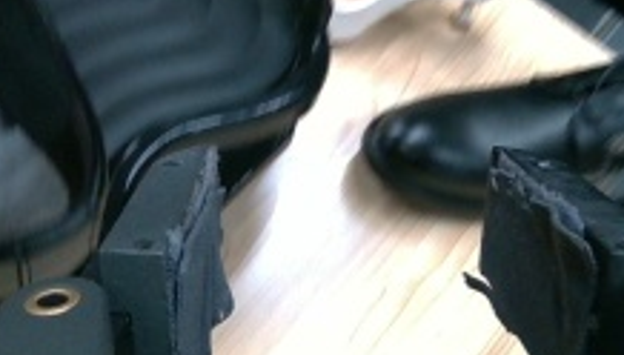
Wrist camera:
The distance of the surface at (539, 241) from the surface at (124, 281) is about 5.8 cm.
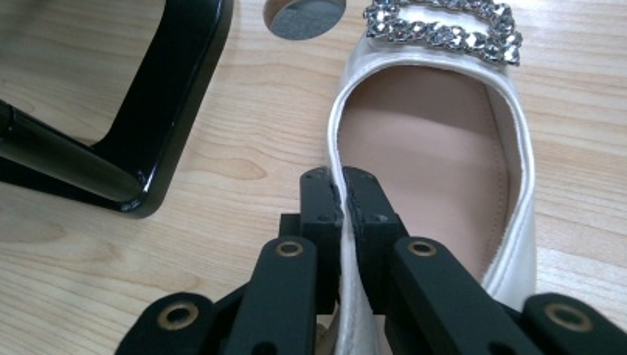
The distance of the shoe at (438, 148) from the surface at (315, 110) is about 6.3 cm.
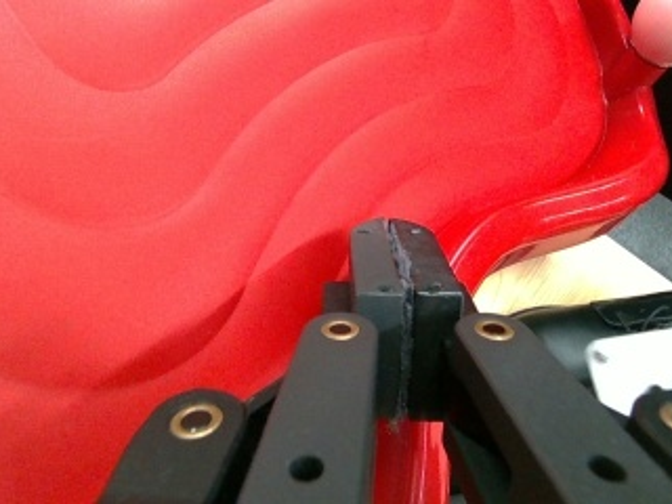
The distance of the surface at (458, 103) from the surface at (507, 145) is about 2.2 cm.
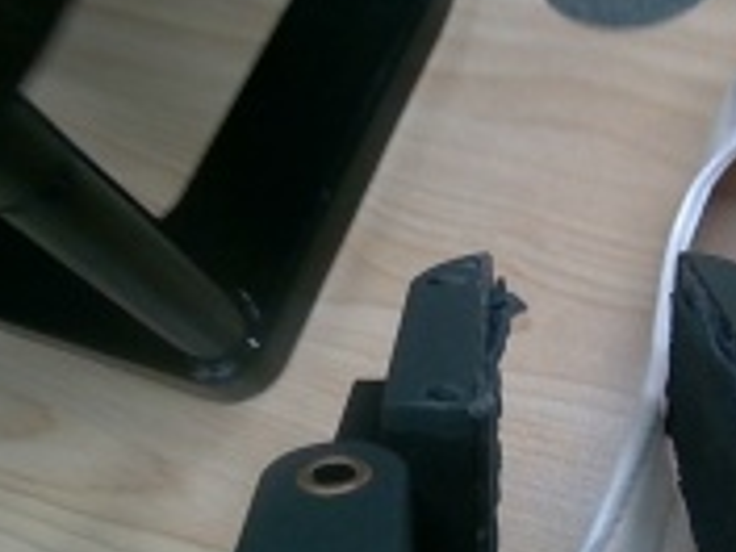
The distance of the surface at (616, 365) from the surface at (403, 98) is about 8.8 cm.
